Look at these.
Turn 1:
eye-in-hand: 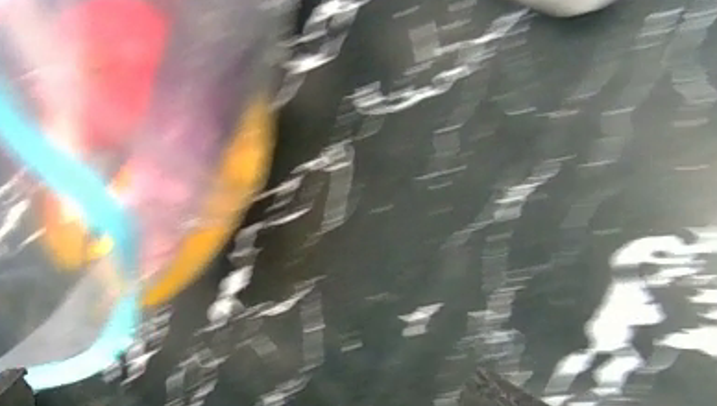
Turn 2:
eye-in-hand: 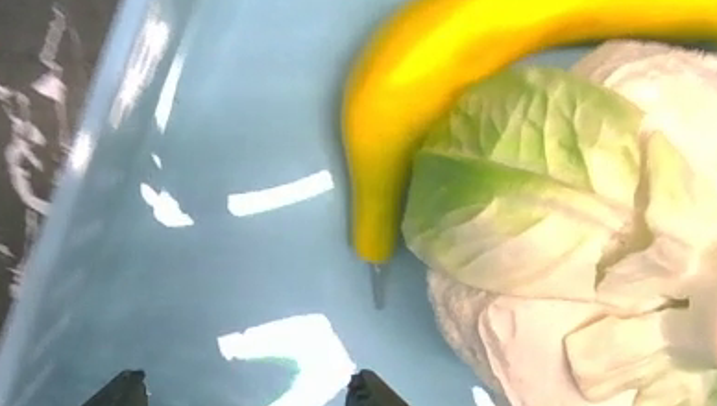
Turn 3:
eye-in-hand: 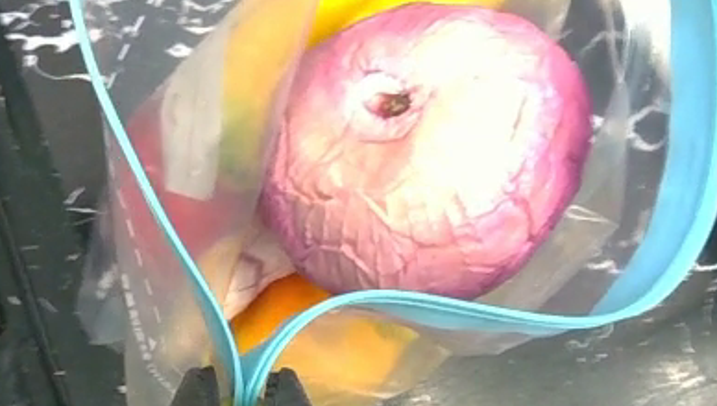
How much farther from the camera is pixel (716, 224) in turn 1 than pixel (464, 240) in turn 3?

0.154 m.

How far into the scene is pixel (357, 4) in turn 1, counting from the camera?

0.403 m.

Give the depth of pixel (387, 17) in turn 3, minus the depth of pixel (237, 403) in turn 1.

-0.213 m.

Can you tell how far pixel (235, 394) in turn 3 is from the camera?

0.123 m.

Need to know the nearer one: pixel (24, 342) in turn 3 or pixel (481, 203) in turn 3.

Pixel (481, 203) in turn 3.

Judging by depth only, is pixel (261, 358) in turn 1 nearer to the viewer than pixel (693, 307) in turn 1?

No.

